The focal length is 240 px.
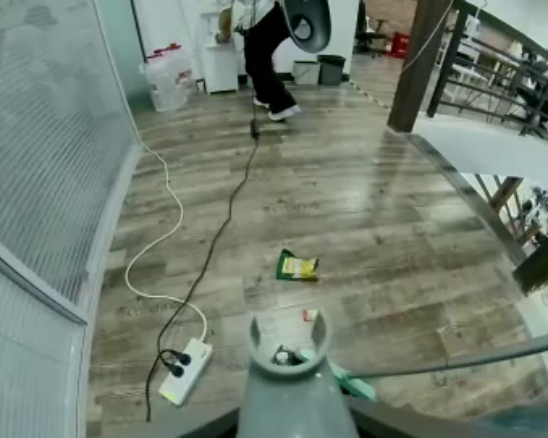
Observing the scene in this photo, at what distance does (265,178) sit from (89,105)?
92.0cm

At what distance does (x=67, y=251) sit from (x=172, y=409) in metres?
0.648

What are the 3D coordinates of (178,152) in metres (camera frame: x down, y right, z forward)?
(-0.431, -0.590, 1.507)

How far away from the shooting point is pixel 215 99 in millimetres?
2185

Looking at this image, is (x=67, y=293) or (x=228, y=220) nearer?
(x=67, y=293)

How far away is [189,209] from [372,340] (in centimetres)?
93.8

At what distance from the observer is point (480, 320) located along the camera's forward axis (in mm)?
680

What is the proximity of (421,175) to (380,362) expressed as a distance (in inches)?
44.52

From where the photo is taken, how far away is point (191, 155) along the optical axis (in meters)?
1.463

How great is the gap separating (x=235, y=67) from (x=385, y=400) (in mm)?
2631

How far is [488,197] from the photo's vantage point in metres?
2.514

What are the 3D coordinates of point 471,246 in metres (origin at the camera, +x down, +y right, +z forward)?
(0.081, 0.909, 0.938)

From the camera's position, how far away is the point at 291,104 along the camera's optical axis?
168.9cm

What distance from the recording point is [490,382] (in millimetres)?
515

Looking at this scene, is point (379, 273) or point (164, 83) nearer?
point (379, 273)

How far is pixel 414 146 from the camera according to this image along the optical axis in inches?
61.96

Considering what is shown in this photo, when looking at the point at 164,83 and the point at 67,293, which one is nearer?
the point at 67,293

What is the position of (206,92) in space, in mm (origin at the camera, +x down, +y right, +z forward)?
(-1263, -657, 2348)

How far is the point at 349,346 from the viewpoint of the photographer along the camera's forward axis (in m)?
0.650

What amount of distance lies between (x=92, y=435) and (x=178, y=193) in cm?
107.9

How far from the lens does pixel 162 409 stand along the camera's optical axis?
0.519 meters

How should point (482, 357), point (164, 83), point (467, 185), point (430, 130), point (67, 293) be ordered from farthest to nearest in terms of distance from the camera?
point (164, 83)
point (430, 130)
point (467, 185)
point (67, 293)
point (482, 357)

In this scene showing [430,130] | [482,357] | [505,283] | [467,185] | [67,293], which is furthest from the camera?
[430,130]
